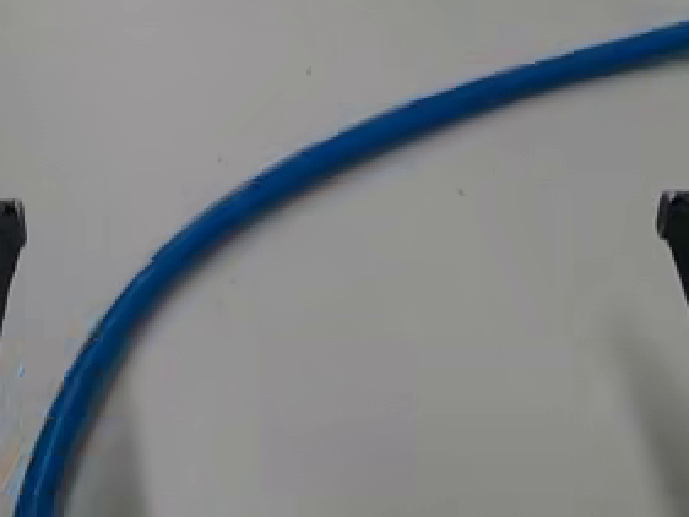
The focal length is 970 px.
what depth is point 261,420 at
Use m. 0.140m.
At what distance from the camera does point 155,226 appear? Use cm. 15.2cm.
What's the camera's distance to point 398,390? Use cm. 14.4cm.
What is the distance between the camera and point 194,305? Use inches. 5.8in.
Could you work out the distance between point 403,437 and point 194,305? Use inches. 1.4in.
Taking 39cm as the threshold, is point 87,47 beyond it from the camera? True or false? False.
